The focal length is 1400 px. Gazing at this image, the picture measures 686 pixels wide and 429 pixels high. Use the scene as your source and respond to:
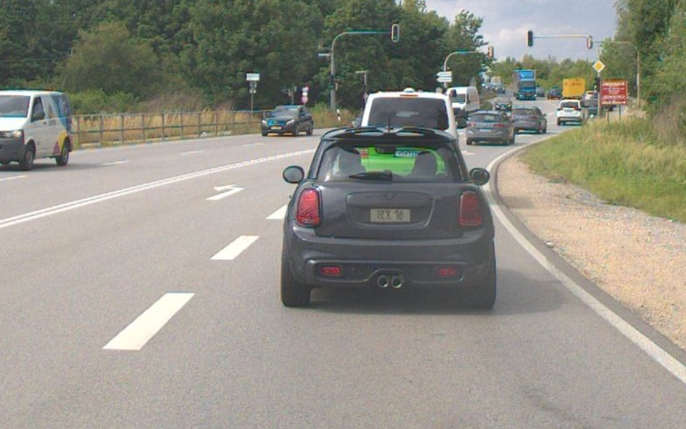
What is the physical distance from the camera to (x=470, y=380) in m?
8.18

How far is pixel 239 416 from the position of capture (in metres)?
7.19

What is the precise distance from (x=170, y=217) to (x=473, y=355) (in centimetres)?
1228

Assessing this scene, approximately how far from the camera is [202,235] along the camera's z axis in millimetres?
18045

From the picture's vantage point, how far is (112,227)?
63.1 feet

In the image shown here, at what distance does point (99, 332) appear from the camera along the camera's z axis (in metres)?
10.0

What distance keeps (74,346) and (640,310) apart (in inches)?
202

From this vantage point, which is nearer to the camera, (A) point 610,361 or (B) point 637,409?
(B) point 637,409

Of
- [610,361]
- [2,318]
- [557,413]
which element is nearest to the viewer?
[557,413]

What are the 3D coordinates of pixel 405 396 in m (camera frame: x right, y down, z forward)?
(0.34, 0.94, 7.68)

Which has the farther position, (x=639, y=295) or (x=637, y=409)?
(x=639, y=295)

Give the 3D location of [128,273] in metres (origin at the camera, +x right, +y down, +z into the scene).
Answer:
(-2.09, 0.55, 13.65)

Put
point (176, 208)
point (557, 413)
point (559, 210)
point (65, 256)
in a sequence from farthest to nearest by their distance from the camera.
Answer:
point (559, 210) > point (176, 208) > point (65, 256) > point (557, 413)

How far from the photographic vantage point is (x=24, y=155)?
1401 inches

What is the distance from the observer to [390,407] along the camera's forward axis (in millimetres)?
7407

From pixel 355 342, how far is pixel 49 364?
7.34ft

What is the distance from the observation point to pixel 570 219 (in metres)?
22.8

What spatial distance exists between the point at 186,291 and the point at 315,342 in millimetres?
2746

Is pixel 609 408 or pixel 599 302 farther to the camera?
pixel 599 302

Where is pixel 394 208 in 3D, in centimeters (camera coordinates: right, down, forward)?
(39, -5, 1062)

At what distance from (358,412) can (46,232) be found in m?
11.8

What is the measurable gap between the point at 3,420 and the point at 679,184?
23947 millimetres

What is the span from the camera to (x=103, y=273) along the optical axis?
44.6 ft
